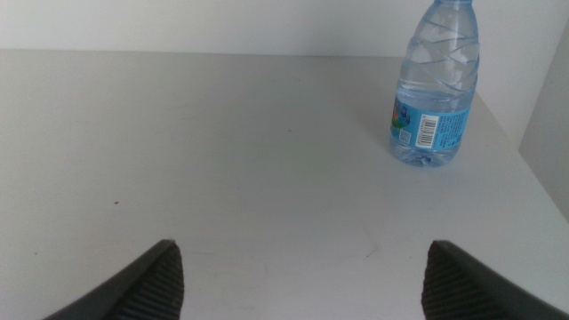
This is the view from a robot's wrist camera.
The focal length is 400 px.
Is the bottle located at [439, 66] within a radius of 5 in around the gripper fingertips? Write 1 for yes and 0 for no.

0

